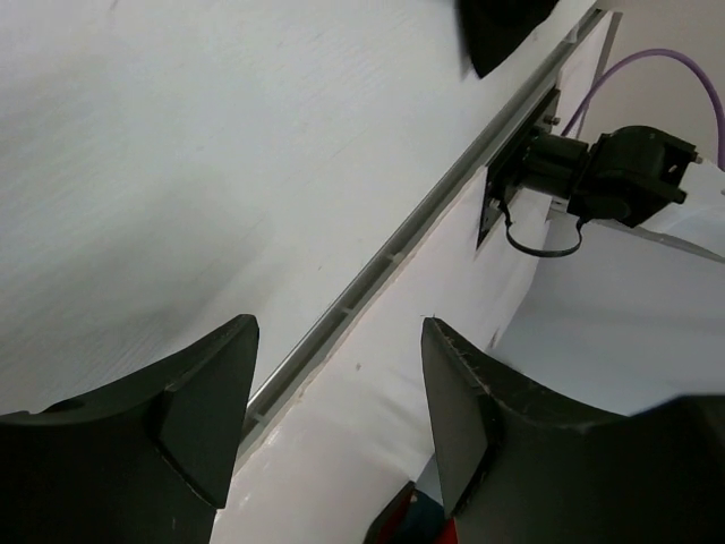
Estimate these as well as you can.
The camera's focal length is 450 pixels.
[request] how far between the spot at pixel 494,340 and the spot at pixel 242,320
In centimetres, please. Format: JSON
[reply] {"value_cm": 83.2}
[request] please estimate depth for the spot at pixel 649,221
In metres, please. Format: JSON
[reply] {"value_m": 0.421}
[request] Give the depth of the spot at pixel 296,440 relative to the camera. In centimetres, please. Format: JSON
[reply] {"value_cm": 29.6}
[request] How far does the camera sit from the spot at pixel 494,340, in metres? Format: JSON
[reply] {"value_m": 0.897}
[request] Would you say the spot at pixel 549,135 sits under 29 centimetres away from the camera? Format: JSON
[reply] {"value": false}
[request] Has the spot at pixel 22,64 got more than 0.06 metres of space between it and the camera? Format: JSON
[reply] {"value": true}
